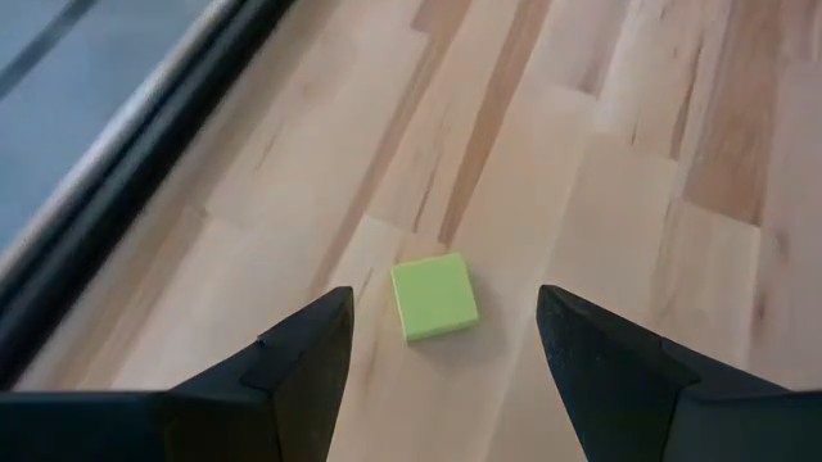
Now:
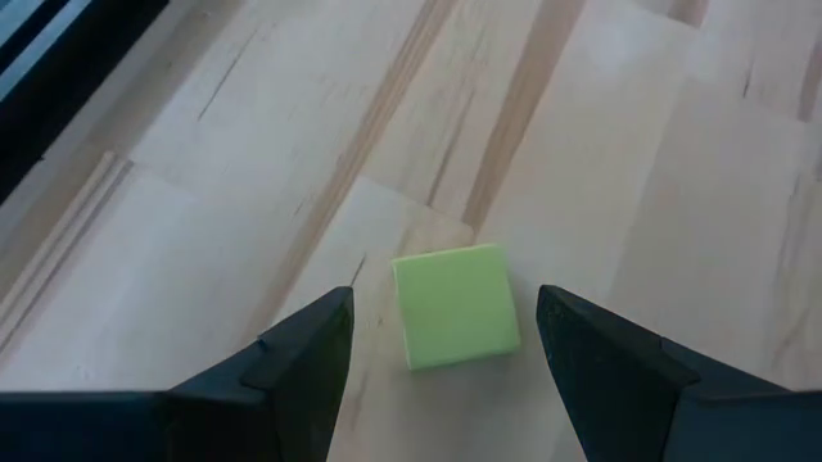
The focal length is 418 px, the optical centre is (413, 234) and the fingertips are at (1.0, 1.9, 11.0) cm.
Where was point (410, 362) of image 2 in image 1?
[406, 335]
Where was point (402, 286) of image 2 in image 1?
[398, 284]
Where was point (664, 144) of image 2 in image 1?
[577, 181]
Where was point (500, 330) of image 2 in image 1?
[464, 308]
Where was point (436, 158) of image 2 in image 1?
[417, 199]
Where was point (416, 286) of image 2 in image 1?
[408, 283]
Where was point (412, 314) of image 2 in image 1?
[406, 302]
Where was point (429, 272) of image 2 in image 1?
[416, 274]
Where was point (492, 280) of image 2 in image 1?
[458, 276]
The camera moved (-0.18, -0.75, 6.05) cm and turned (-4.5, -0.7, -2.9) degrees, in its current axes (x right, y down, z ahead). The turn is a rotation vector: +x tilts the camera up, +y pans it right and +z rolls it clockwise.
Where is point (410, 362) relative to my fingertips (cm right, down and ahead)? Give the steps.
In image 1: (406, 335)
Lens distortion: small
Corrected for the turn = (406, 335) rotated by (4.5, 0.7, 2.9) degrees = (407, 300)
Shift in y = 300 - 362 = -62 px
Pixels from centre = 300 - 234 = 66 px
Depth = (focal length * move down - pixels from centre * move ahead) / shift = (418 * (-0.75) - 66 * 6.05) / (-62) = (-313.5 - 399.3) / (-62) = -712.8 / (-62) = 11.5 cm
Right of the camera = (x - centre x) * depth / focal length = (410 - 413) * 11.5 / 418 = -0.1 cm
Down from the camera = (y - centre y) * depth / focal length = (362 - 234) * 11.5 / 418 = 3.5 cm
From the fingertips = (right, down, depth) - fingertips = (-0.1, 3.5, 11.5) - (1.0, 1.9, 11.0) = (-1.1, 1.6, 0.5) cm
Between the fingers? maybe
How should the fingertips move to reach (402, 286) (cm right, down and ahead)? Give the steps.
In image 1: (398, 284)
Lens distortion: small
Corrected for the turn = (398, 284) rotated by (4.5, 0.7, 2.9) degrees = (402, 250)
Shift in y = 250 - 286 = -36 px
Pixels from centre = 250 - 234 = 16 px
Depth = (focal length * move down - pixels from centre * move ahead) / shift = (418 * (-0.75) - 16 * 6.05) / (-36) = (-313.5 - 96.8) / (-36) = -410.3 / (-36) = 11.4 cm
Right of the camera = (x - centre x) * depth / focal length = (402 - 413) * 11.4 / 418 = -0.3 cm
Down from the camera = (y - centre y) * depth / focal length = (286 - 234) * 11.4 / 418 = 1.4 cm
From the fingertips = (right, down, depth) - fingertips = (-0.3, 1.4, 11.4) - (1.0, 1.9, 11.0) = (-1.3, -0.5, 0.4) cm
Between the fingers? maybe
